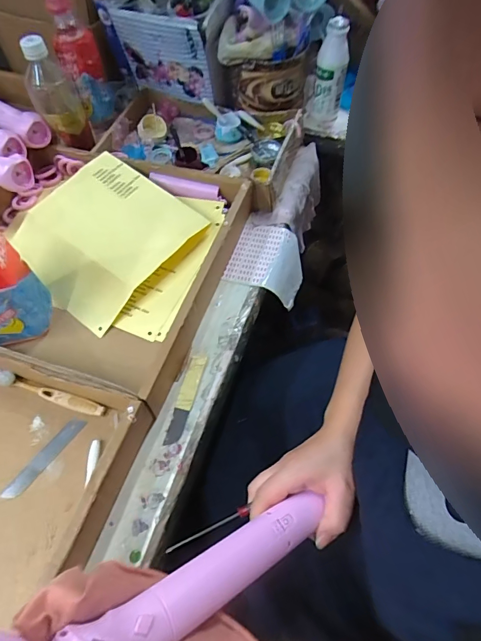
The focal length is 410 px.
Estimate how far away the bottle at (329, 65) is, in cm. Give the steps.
Opposite edges: (341, 16), (319, 126)
True size ≈ 18.5 cm
Apparent size = √((341 − 319)² + (126 − 16)²) = 112 px
Depth = focal length × true size ÷ apparent size = 410 × 18.5 ÷ 112 = 67.7 cm
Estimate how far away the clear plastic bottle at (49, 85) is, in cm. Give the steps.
Opposite edges: (24, 36), (74, 135)
True size ≈ 16.4 cm
Apparent size = √((74 − 24)² + (135 − 36)²) = 111 px
Depth = focal length × true size ÷ apparent size = 410 × 16.4 ÷ 111 = 60.6 cm
